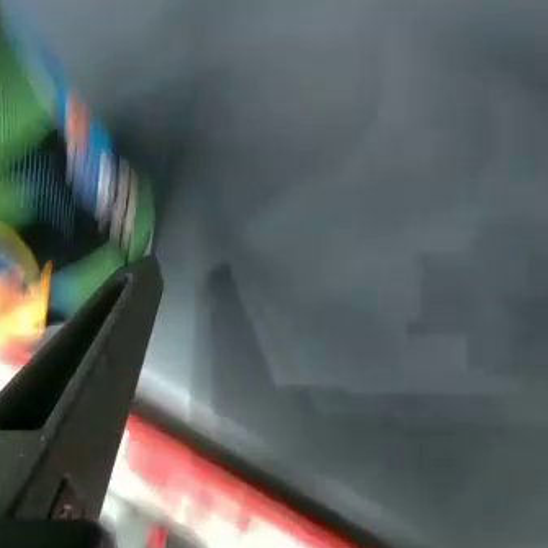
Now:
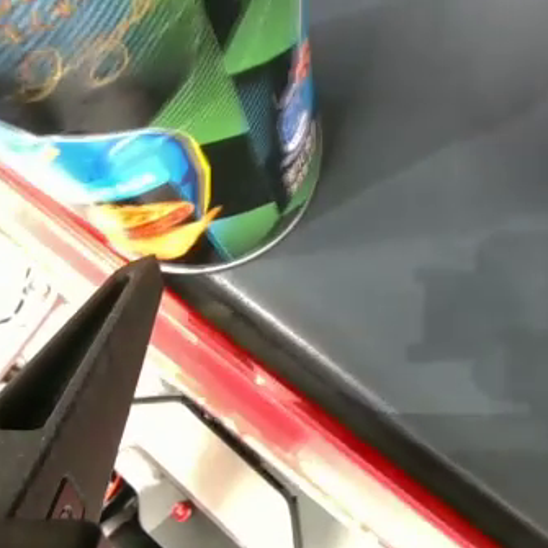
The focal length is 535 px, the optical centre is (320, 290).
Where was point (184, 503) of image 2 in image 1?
[158, 536]
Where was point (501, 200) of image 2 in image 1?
[261, 204]
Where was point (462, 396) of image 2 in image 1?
[237, 386]
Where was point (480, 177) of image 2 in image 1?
[241, 186]
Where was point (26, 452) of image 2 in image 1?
on the gripper
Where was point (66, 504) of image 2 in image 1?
on the gripper
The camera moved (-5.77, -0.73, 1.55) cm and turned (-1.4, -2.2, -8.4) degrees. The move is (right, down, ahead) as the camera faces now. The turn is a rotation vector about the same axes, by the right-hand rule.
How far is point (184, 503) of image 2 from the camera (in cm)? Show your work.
In image 1: (158, 536)
Lens distortion: small
Corrected for the turn = (158, 536) rotated by (1.4, 2.2, 8.4) degrees = (149, 493)
Parallax in x = 149 - 184 = -35 px
Pixels from centre = 149 - 320 = -171 px
Depth = (focal length × move right - pixels from centre × move ahead) / parallax = (535 × (-5.77) - (-171) × 1.55) / (-35) = (-3086.95 - (-265.05)) / (-35) = -2821.9 / (-35) = 80.6 cm
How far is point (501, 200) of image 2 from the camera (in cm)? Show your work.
In image 1: (261, 204)
Lens distortion: small
Corrected for the turn = (261, 204) rotated by (1.4, 2.2, 8.4) degrees = (296, 185)
Parallax in x = 296 - 501 = -205 px
Pixels from centre = 296 - 320 = -24 px
Depth = (focal length × move right - pixels from centre × move ahead) / parallax = (535 × (-5.77) - (-24) × 1.55) / (-205) = (-3086.95 - (-37.2)) / (-205) = -3049.75 / (-205) = 14.9 cm
